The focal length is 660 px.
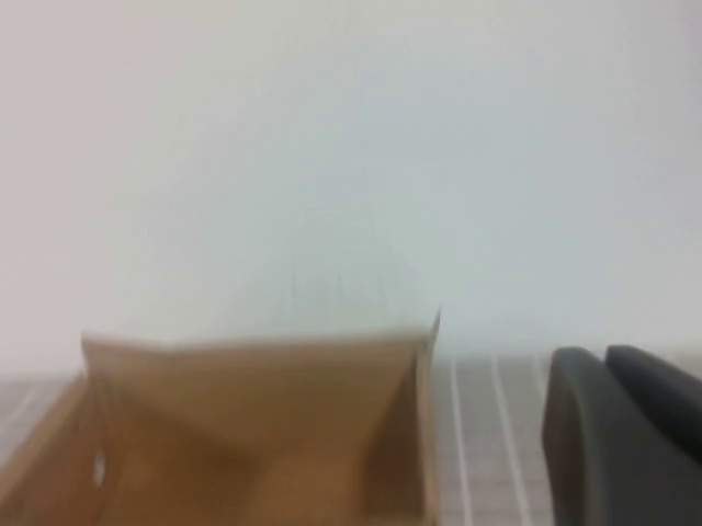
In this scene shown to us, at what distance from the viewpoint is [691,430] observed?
0.235ft

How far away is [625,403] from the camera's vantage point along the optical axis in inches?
3.21

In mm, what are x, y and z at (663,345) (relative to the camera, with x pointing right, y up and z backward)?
(260, -57, -556)

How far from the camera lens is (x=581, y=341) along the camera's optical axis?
1.849 ft

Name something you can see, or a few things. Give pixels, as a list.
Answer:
- box (253,437)

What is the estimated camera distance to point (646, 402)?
8.4cm

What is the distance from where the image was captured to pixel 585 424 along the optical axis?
0.083m

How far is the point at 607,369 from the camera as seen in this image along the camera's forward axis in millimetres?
100

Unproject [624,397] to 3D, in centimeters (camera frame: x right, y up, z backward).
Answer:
(3.5, -1.5, -8.5)

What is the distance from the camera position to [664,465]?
0.049 m

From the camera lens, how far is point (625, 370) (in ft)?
0.326
